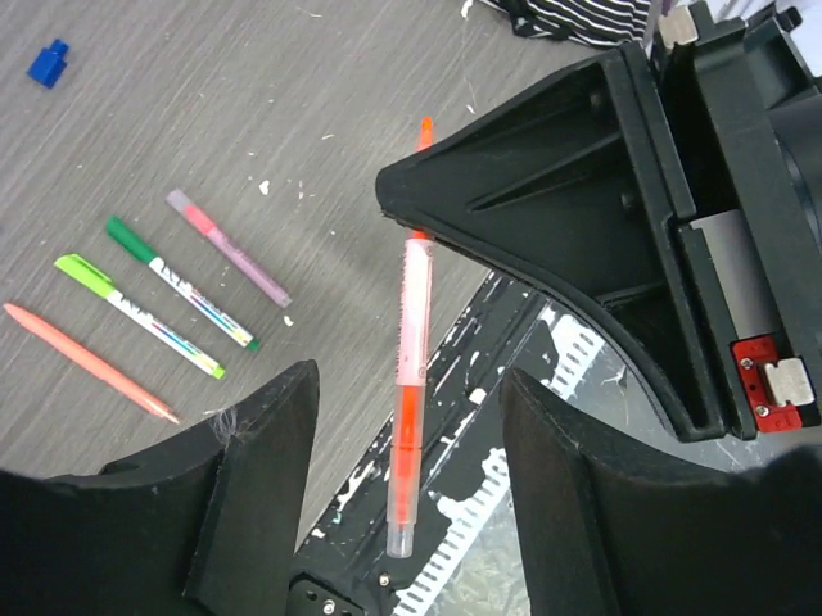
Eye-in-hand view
If the arm drove the camera straight at either of the light green pen at pixel (x=75, y=266) or the orange pen at pixel (x=415, y=300) at the same speed, which would leave more time to stop before impact? the light green pen
Suppose a light puff of air blows the light green pen at pixel (x=75, y=266) slightly toward the camera's left. Do the light green pen at pixel (x=75, y=266) and the orange pen at pixel (x=415, y=300) end up further apart or closer together? further apart
Suppose the light green pen at pixel (x=75, y=266) gets bumped rightward in the photo. Does that move it toward the centre? yes
Lowering the maximum range of a depth filter until one of the light green pen at pixel (x=75, y=266) or the orange pen at pixel (x=415, y=300) is dropped, which goes first? the light green pen
